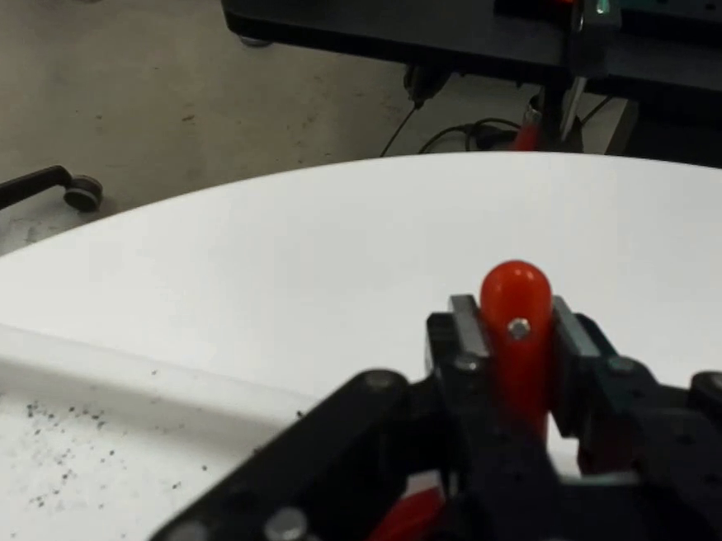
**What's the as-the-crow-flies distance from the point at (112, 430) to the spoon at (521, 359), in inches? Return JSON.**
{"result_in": 5.8}

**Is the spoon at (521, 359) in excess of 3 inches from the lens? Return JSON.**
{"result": true}

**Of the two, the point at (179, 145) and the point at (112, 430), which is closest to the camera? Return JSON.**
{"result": "point at (112, 430)"}

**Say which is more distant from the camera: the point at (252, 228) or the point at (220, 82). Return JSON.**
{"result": "point at (220, 82)"}

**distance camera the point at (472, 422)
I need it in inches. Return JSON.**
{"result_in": 3.9}

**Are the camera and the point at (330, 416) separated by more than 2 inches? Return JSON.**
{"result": true}

